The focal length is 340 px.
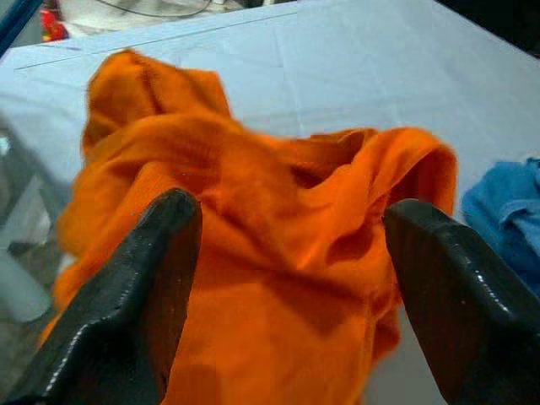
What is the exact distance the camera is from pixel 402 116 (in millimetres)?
356

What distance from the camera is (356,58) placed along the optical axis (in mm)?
410

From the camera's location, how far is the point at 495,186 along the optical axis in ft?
0.866

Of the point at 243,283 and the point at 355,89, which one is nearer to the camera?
the point at 243,283

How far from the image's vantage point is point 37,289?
863 mm

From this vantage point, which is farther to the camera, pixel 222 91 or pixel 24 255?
pixel 24 255

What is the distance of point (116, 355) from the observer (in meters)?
0.057

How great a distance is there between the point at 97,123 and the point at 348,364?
0.582 feet

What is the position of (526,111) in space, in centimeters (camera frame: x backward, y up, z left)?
(-45.0, 11.8, -33.9)

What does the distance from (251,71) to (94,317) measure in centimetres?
30.4

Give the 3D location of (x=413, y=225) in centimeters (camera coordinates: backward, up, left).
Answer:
(-8.2, -0.6, -3.5)

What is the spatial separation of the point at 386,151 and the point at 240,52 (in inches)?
9.28

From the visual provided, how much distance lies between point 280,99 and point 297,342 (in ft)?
0.743

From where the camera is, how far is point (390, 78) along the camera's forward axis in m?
0.403

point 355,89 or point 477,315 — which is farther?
point 355,89

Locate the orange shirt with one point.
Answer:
[253, 254]

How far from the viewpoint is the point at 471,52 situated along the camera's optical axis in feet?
1.765

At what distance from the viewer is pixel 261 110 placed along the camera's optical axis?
292 millimetres
